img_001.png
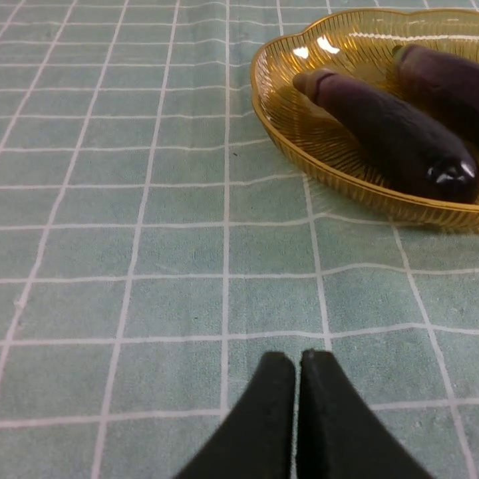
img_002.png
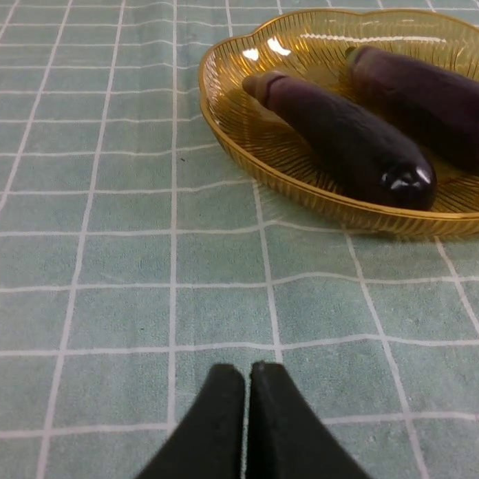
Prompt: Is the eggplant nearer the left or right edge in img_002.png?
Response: right

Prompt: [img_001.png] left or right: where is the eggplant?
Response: right

